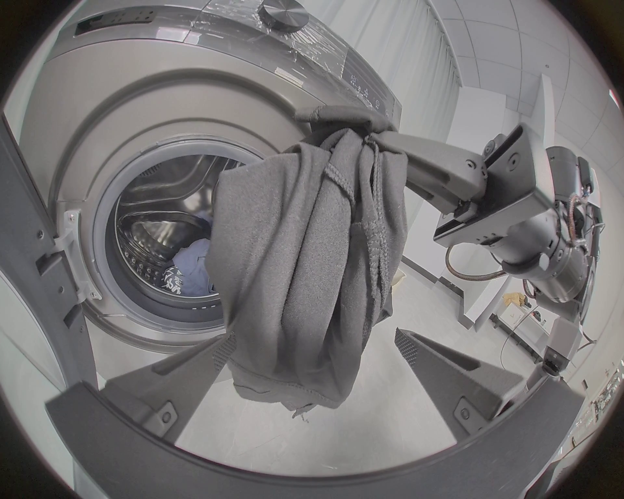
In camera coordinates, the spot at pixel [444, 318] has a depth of 1244 mm.
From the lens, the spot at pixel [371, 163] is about 86 mm away.
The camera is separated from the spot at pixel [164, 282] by 345 mm.
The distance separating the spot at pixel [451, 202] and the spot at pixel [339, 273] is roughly 92 mm.
